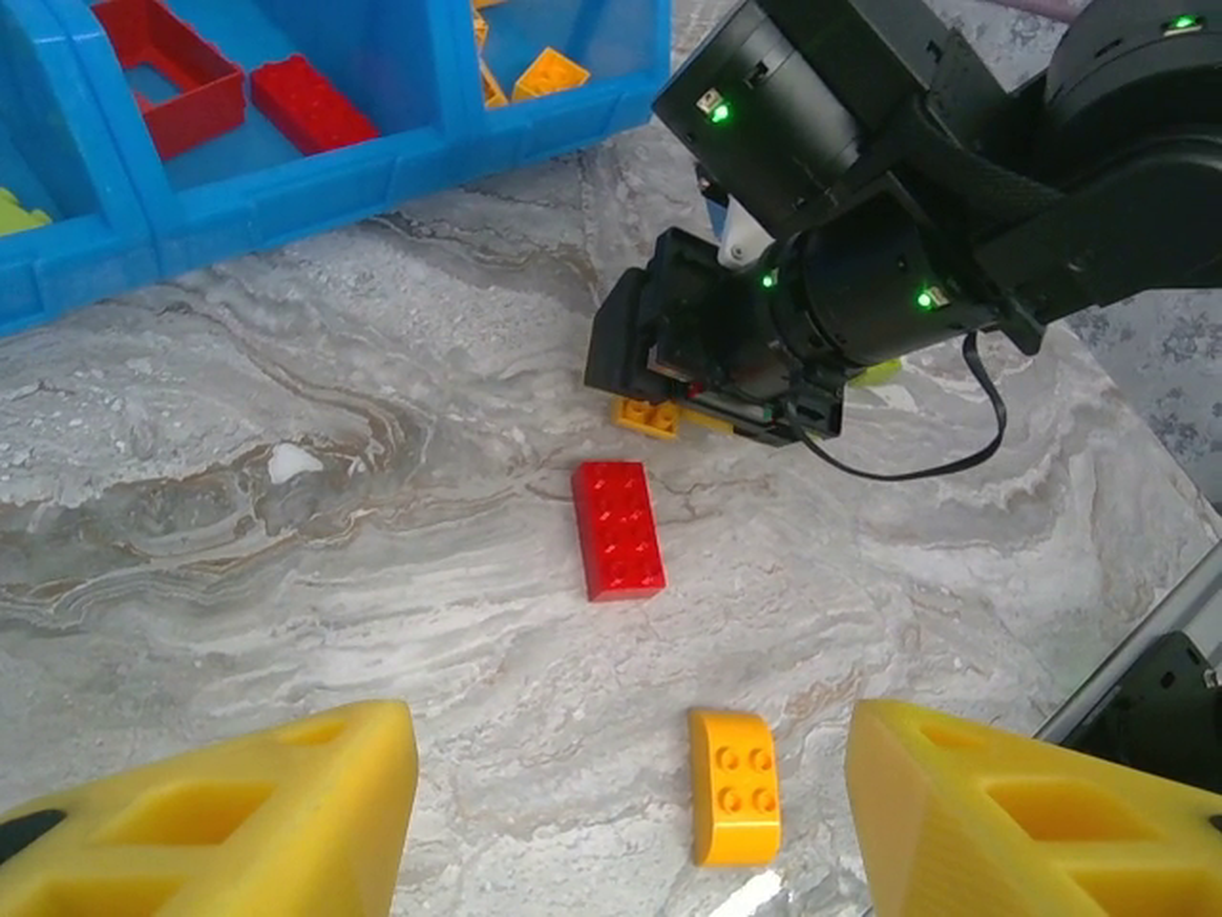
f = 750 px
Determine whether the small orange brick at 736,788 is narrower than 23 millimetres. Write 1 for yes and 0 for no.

0

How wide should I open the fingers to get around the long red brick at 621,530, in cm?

~3.6 centimetres

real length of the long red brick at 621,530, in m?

~0.065 metres

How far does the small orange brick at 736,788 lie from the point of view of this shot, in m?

~0.311 metres

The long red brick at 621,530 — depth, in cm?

~34.7 centimetres

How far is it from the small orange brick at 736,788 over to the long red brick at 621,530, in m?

~0.120 metres

